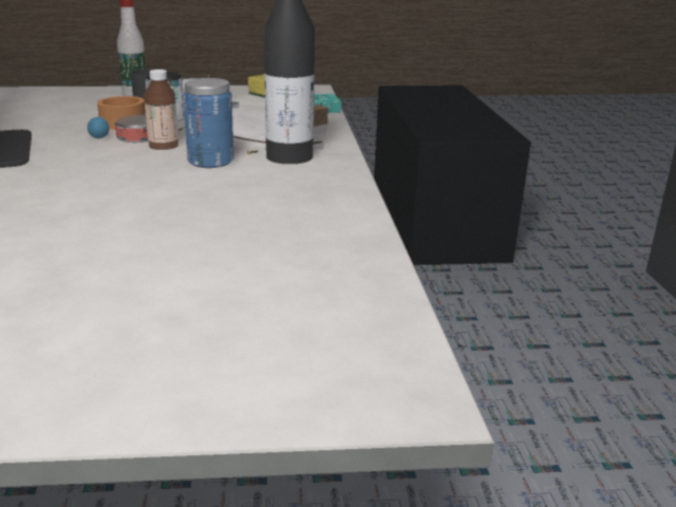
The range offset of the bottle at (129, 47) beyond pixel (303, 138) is 33 centimetres.
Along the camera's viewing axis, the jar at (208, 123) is 123 centimetres out.
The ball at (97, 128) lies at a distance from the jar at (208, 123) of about 30 centimetres.
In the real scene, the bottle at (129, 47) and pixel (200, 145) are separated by 52 centimetres, point to point.
